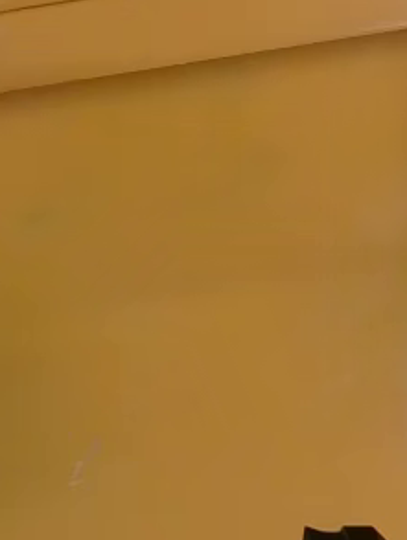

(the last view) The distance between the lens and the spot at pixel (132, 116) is 21 cm.
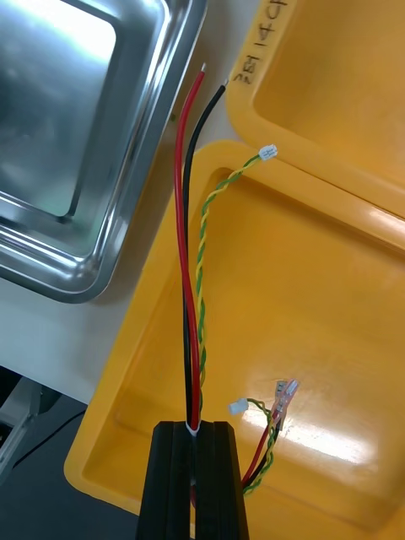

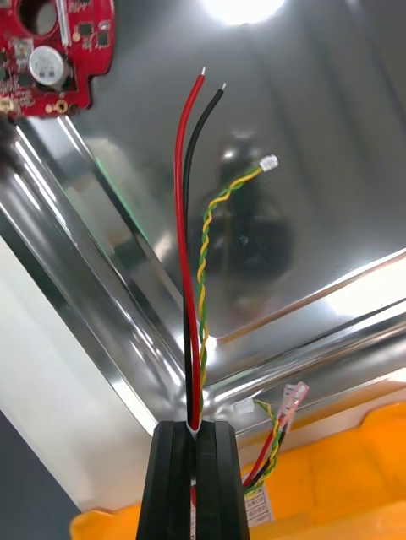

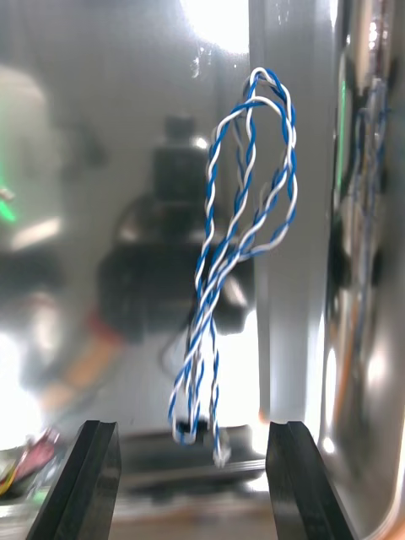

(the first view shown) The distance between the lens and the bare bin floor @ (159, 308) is 23 cm.
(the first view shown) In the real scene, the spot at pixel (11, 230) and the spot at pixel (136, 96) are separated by 6 cm, point to point.
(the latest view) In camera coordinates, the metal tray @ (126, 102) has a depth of 11 cm.
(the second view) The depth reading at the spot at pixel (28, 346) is 32 cm.
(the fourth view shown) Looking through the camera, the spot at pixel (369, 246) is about 12 cm away.
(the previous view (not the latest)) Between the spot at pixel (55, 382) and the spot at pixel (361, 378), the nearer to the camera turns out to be the spot at pixel (361, 378).
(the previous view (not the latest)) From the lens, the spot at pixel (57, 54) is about 15 cm away.
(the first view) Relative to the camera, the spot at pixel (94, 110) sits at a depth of 20 cm.
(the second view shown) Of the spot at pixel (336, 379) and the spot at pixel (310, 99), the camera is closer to the spot at pixel (310, 99).
